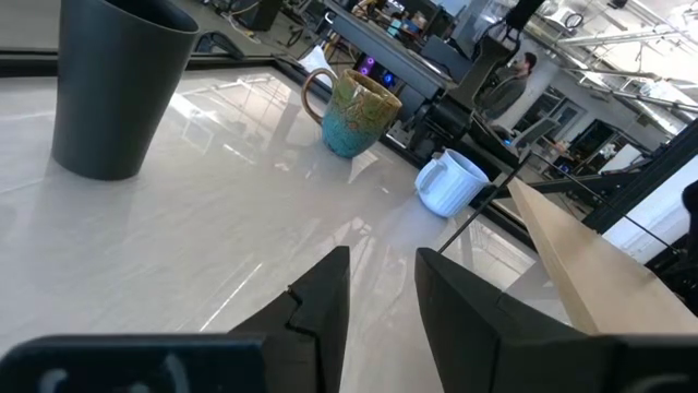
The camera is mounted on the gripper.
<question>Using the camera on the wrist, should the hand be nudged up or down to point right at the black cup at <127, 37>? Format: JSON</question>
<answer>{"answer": "up"}</answer>
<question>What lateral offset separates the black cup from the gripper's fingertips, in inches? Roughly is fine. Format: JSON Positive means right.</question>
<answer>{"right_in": -6}</answer>
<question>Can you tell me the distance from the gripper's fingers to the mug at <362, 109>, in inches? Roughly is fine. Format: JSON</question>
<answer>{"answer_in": 17}</answer>
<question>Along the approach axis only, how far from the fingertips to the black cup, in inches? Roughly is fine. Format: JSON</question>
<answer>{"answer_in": 5}</answer>
